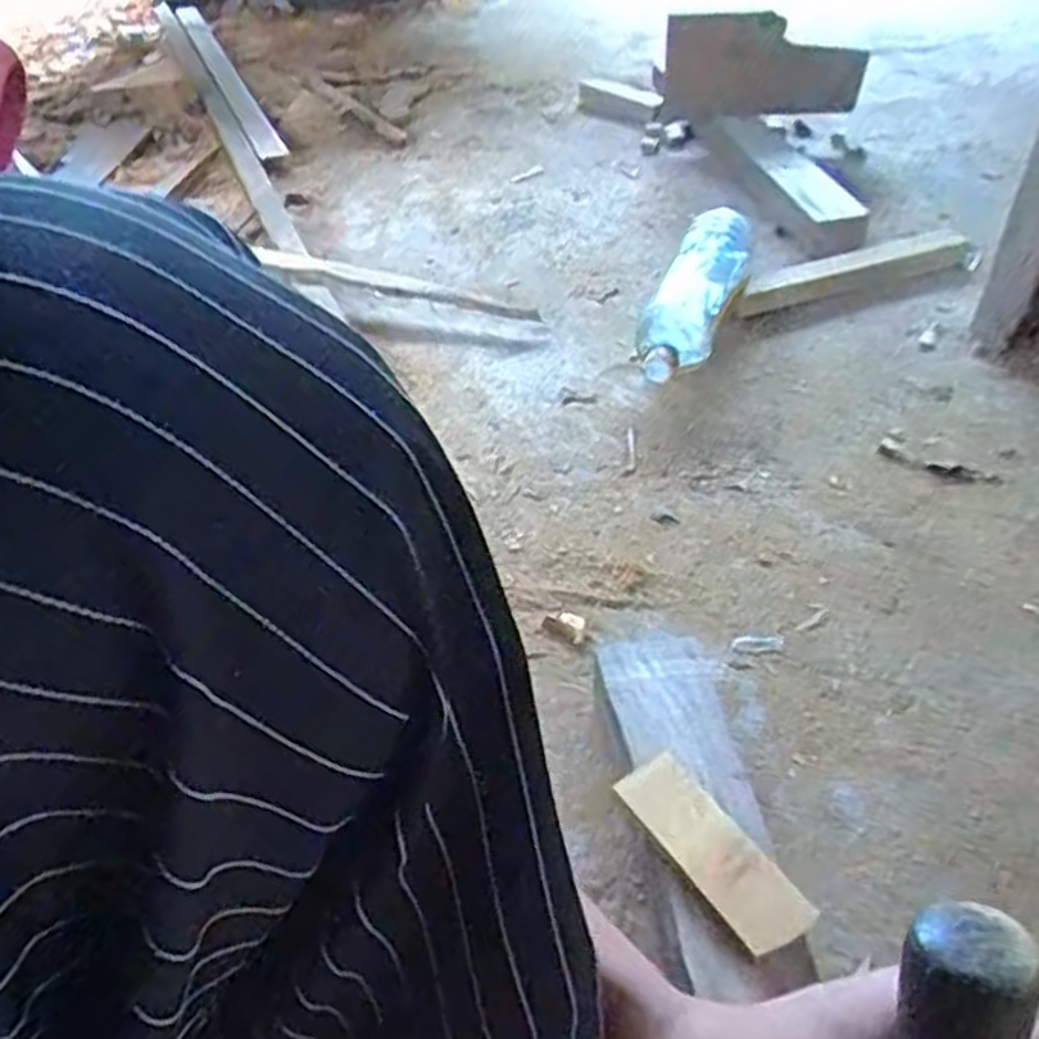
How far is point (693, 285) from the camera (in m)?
0.954
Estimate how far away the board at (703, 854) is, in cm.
48.0
